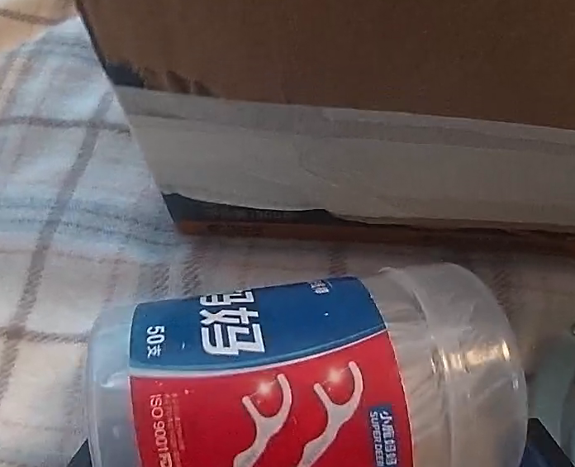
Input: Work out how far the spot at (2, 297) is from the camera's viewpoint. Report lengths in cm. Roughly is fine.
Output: Around 16 centimetres
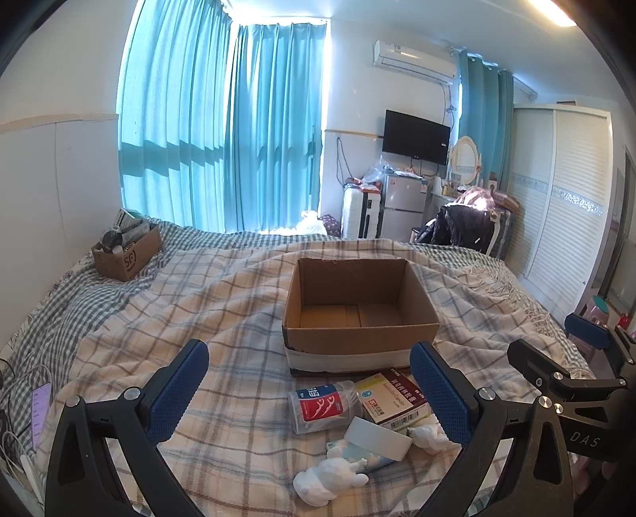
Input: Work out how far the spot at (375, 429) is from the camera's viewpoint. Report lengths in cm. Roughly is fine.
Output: Around 21 centimetres
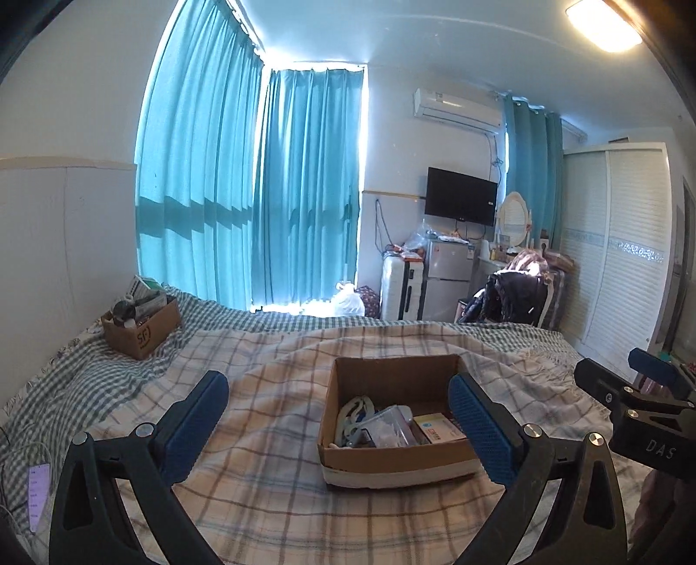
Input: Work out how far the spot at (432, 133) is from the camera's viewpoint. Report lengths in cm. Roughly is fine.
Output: Around 199 centimetres
